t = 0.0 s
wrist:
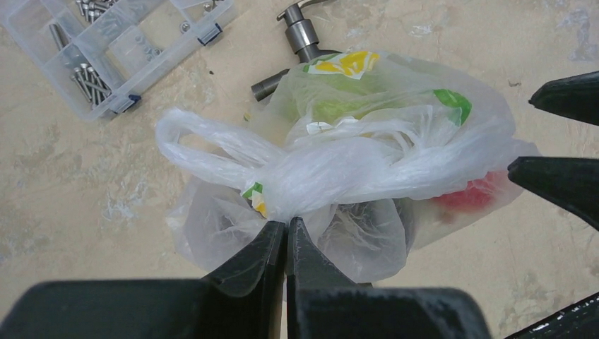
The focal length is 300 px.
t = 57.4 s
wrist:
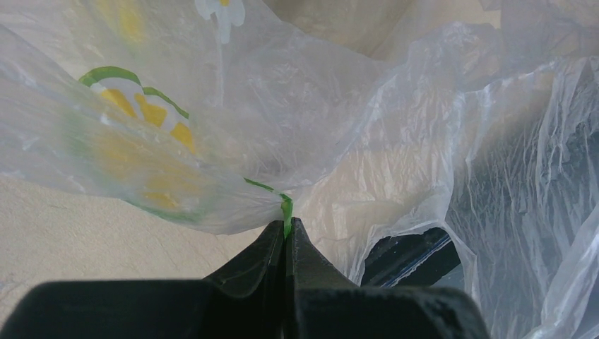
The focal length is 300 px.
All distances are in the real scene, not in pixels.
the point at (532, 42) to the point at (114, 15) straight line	13.3 inches
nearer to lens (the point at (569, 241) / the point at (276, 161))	the point at (276, 161)
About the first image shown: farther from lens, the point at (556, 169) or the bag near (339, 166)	the bag near (339, 166)
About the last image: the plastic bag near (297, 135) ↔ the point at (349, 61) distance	2.7 inches
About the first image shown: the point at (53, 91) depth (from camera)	13.4 inches
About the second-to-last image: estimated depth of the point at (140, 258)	14.0 inches
